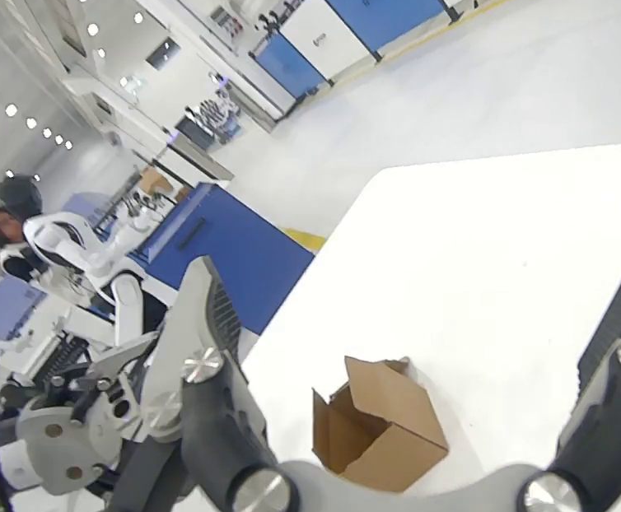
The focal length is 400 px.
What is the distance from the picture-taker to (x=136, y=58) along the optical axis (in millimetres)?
6182

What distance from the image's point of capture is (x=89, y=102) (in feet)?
20.64

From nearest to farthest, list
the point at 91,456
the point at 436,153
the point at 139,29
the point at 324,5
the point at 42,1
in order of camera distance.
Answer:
1. the point at 91,456
2. the point at 436,153
3. the point at 324,5
4. the point at 42,1
5. the point at 139,29

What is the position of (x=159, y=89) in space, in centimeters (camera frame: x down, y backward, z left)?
(-246.4, -617.8, 216.6)

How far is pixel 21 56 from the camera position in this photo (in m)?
5.84

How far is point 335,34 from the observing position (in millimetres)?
4532

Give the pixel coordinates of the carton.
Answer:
[379,429]

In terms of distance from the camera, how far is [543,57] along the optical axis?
188.8cm

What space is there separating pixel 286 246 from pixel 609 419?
1.74 meters

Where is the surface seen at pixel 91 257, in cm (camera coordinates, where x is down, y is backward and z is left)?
(0.0, -237.5, 115.2)

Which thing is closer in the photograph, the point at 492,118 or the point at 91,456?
the point at 91,456

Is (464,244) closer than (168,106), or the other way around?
(464,244)

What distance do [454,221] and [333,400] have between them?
30.4 cm

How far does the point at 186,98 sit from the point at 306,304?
625.8 cm

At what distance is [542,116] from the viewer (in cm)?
160.0

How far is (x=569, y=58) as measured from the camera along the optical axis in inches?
66.80

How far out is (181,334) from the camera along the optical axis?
0.10m

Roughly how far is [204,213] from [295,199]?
2057 millimetres
